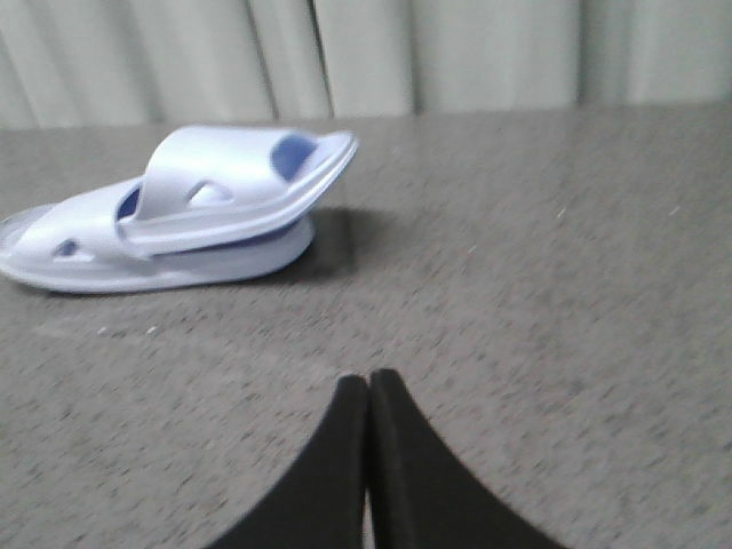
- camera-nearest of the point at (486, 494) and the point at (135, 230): point at (486, 494)
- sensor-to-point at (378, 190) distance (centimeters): 48.5
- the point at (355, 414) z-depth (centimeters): 9.4
